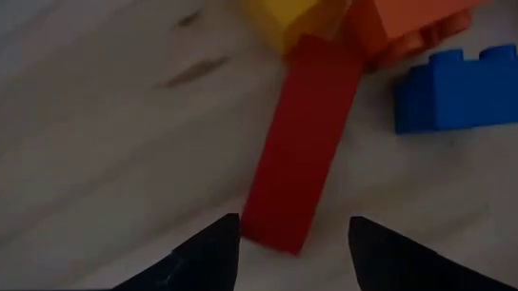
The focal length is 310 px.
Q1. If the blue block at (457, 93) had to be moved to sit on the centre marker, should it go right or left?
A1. left

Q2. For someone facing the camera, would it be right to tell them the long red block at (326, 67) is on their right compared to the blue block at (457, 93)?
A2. yes

